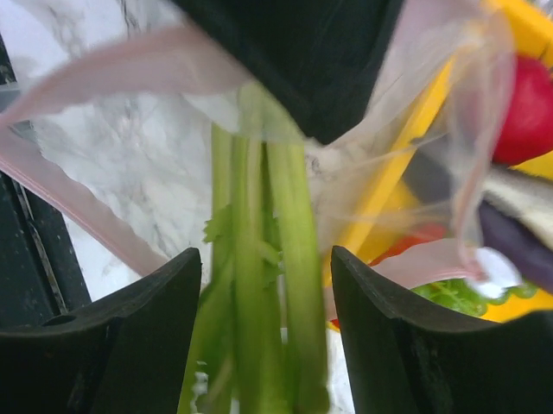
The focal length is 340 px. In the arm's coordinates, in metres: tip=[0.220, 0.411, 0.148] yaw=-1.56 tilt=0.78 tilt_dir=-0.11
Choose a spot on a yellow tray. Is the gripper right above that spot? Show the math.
Yellow tray: at (384, 198)
Where the gripper would land: (264, 253)
Gap right in the image ~ 0.083 m
Gap up in the image ~ 0.018 m
Image right, in the arm's axes = (cos(yaw), sin(yaw)) = (cos(-1.56), sin(-1.56)) = (0.011, -1.000)
Image up, in the arm's axes = (-sin(yaw), cos(yaw)) = (1.000, 0.011)
Move = gap right * image right + gap up * image up = 0.083 * (0.011, -1.000) + 0.018 * (1.000, 0.011) = (0.019, -0.083) m
Target = tip + move = (0.220, 0.411) + (0.019, -0.083) = (0.239, 0.328) m
Length of the move = sqrt(0.019**2 + (-0.083)**2) = 0.085 m
Lined up (within 0.02 m)? 0.085 >= 0.02, so no
